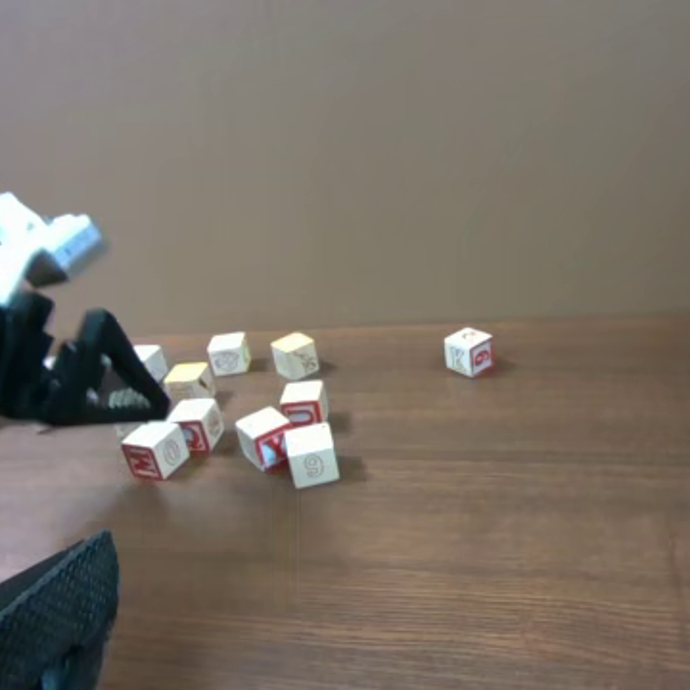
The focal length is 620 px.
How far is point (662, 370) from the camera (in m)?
0.509
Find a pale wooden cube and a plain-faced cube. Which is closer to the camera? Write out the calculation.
Pale wooden cube: at (294, 351), depth: about 55.0 cm
Plain-faced cube: at (259, 428), depth: about 43.7 cm
Depths: 43.7 < 55.0
Closer to the camera: plain-faced cube
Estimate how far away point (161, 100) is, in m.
0.583
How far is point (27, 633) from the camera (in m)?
0.074
